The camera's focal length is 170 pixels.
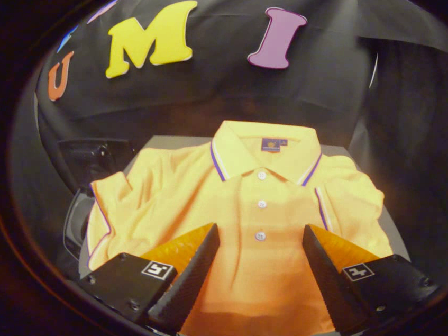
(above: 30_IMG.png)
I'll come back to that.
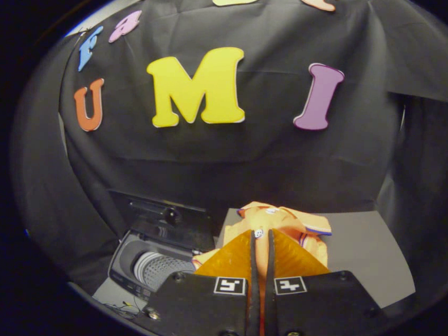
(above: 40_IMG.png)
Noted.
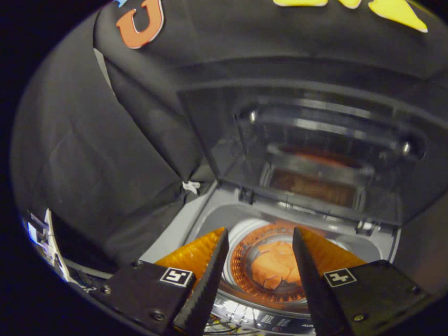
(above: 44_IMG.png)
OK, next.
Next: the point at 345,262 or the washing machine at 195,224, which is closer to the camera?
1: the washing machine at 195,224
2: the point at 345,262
2: the point at 345,262
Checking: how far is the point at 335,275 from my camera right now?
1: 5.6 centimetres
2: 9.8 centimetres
1: 5.6 centimetres
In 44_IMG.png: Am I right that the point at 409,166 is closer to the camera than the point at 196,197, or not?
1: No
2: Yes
2: Yes
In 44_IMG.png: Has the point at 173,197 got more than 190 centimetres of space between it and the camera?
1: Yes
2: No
2: No
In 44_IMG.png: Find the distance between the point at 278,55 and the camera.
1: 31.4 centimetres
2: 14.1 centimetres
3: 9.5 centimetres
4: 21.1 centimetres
1: 31.4 centimetres
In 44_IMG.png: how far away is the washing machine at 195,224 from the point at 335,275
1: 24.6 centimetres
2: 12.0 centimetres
1: 24.6 centimetres
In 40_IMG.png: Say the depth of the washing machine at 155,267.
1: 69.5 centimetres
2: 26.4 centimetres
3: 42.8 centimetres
3: 42.8 centimetres
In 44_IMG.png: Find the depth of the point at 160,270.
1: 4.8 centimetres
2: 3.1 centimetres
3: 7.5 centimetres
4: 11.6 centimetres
3: 7.5 centimetres
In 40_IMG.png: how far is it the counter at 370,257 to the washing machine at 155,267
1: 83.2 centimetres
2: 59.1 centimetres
2: 59.1 centimetres
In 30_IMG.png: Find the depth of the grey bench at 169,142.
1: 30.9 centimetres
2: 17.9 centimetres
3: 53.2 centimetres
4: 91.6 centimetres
1: 30.9 centimetres
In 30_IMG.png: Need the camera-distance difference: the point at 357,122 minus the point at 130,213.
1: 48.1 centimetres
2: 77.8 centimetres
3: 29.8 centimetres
3: 29.8 centimetres
